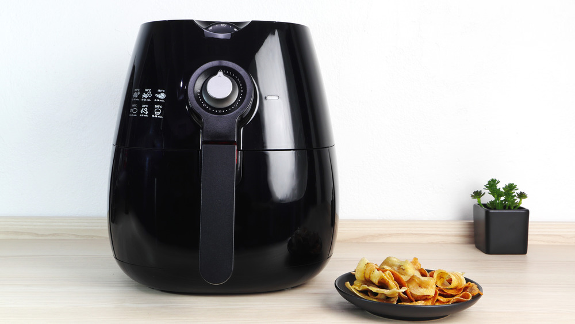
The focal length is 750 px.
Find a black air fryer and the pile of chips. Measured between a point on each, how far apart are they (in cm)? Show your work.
Black air fryer: at (223, 160), depth ~ 82.6 cm
Pile of chips: at (410, 283), depth ~ 81.7 cm
Gap in the image plane ~ 24.2 cm
Depth gap = 82.6 - 81.7 = 0.9 cm
Straight-line distance = sqrt(gap in the image plane**2 + depth gap**2) = sqrt(24.2**2 + 0.9**2) = 24.2 cm
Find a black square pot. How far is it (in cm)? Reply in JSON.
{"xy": [501, 230], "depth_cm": 109.1}
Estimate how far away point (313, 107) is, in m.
0.889
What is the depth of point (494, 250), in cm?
109.0
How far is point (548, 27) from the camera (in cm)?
116.4
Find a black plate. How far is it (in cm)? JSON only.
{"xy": [402, 308], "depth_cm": 78.0}
